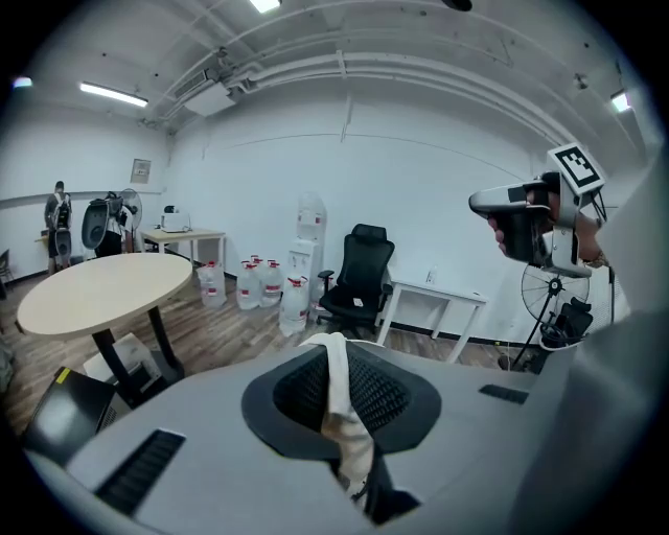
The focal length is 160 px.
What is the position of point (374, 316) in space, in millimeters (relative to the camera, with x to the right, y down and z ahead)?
(336, 452, 1247)

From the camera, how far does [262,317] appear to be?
172.6 centimetres

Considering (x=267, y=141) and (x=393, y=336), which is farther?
(x=267, y=141)

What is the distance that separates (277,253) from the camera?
2211 millimetres

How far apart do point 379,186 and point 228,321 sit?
2.345m

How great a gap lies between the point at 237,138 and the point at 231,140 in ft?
0.569

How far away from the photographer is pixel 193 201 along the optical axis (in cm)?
260.0

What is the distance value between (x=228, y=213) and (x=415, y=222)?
2.880 m

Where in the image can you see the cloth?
(339, 408)

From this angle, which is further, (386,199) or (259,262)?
(259,262)

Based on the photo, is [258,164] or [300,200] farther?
[258,164]

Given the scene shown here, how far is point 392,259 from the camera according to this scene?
5.925 ft

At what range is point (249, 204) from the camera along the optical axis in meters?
2.225

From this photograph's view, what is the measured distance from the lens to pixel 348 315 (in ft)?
4.163

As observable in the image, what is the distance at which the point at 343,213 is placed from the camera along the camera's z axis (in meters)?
1.886

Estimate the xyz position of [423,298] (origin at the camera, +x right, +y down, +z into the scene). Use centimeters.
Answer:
(106.9, 43.7, 170.6)

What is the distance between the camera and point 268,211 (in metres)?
2.154

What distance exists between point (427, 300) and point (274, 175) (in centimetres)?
265.9
